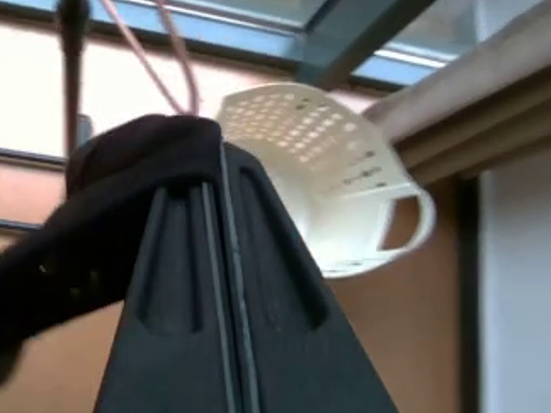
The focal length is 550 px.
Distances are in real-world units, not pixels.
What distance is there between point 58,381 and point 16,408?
9.5 cm

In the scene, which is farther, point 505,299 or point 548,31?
point 505,299

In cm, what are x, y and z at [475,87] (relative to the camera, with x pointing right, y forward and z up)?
(34.4, 104.2, 21.1)

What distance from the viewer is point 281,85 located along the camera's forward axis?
3.507 ft

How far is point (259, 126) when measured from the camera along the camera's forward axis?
122.0 centimetres

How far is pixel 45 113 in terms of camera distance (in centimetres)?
121.0

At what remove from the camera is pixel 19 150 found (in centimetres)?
116.6

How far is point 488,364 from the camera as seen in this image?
4.462 ft

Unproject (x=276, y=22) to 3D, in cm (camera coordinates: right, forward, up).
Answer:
(-0.1, 138.6, 46.0)

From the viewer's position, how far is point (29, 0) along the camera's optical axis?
122.0cm

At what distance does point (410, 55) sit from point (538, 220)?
51.7 centimetres

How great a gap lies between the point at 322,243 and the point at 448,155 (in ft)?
1.101

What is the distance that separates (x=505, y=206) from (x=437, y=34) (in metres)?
0.444

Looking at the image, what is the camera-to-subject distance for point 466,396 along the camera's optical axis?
1389mm

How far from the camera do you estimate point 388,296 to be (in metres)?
1.403

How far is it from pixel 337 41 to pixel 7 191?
79.1 centimetres

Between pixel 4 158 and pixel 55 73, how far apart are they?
0.814 ft

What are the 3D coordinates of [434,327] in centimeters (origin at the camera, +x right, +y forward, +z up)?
(37.0, 142.8, -28.8)

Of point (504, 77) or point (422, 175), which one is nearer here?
point (504, 77)

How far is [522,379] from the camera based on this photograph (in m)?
1.270

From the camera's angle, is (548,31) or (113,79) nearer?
(548,31)
